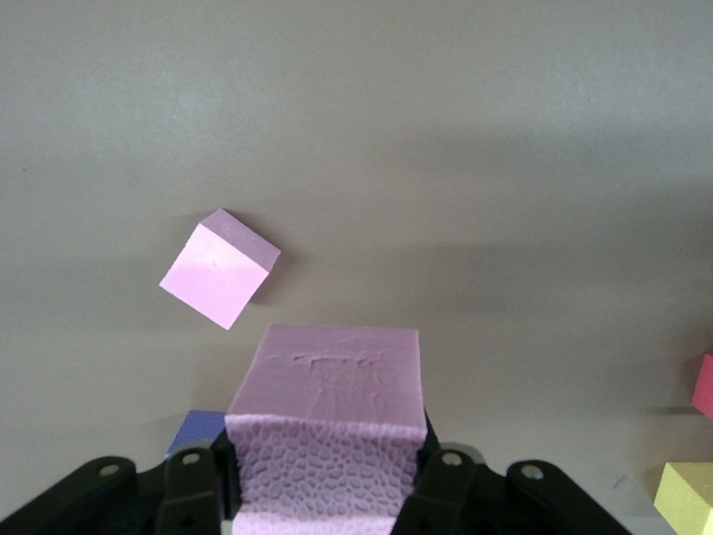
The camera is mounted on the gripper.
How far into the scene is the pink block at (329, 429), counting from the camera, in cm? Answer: 11.5 cm.
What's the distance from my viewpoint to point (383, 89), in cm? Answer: Close to 33.8 cm.
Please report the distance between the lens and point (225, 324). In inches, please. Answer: Looks like 13.1 in.
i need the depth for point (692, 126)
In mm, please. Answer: 352 mm.
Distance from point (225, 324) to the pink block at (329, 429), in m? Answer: Roughly 0.239 m.
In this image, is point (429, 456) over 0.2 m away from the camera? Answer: nope
